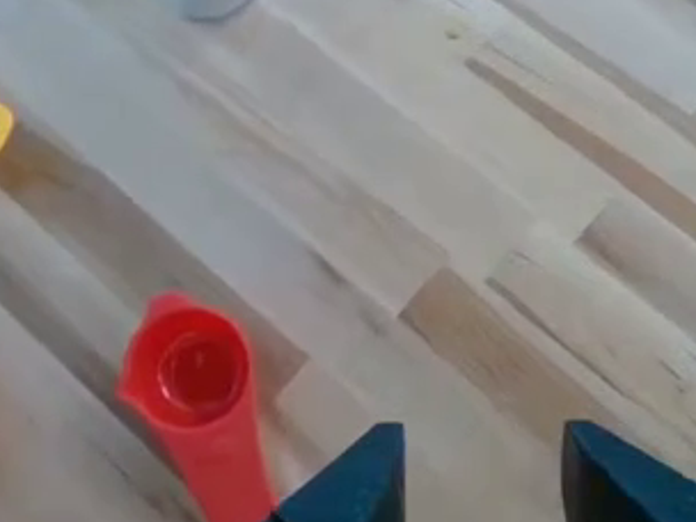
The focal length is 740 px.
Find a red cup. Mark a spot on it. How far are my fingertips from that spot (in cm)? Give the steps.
Where the fingertips would meet: pixel (496, 453), depth ~ 10.9 cm
Red cup: pixel (186, 383), depth ~ 37.5 cm
Forward = object depth - fingertip depth = 37.5 - 10.9 = 26.6 cm
Right of the fingertips ~ -13.1 cm
Down from the fingertips ~ 1.0 cm
Total distance = sqrt(forward**2 + right**2 + down**2) = sqrt(26.6**2 + (-13.1)**2 + 1.0**2) = 29.7 cm
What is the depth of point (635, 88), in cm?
41.2
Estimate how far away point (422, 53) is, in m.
0.422
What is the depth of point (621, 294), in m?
0.385
